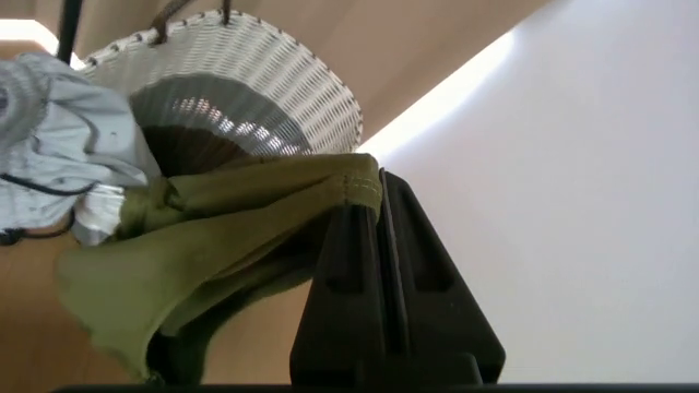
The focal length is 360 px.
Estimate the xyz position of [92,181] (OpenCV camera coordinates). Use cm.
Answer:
(-24.5, -1.6, 33.4)

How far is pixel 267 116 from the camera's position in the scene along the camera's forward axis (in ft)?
2.490

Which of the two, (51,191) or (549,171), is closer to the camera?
(51,191)

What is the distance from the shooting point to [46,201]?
1.040ft

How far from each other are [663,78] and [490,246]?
16.51 inches

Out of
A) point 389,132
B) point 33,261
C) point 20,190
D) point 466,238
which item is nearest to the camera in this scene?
point 20,190

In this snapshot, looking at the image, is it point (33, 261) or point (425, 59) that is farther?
point (425, 59)

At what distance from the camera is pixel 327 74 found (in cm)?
68.8

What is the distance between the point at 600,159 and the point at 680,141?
0.112 meters

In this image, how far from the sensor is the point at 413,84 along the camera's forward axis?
961 mm

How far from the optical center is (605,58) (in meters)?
0.665

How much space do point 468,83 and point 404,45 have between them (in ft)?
0.649

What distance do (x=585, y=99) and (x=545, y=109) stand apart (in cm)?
7.1

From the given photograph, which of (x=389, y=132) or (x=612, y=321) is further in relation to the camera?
(x=389, y=132)

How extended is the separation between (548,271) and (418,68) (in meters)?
0.588

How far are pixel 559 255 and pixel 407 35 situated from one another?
0.629 metres

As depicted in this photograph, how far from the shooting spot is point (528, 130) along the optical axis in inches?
28.94

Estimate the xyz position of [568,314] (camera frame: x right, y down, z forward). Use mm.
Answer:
(387, 206, 621)

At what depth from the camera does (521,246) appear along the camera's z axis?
69.9 cm

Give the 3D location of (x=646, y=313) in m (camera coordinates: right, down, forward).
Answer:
(0.468, 0.182, 0.553)

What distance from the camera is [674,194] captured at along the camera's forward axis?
56.8cm

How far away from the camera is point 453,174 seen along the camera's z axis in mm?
838

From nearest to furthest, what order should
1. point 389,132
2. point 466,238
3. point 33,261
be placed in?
point 33,261, point 466,238, point 389,132
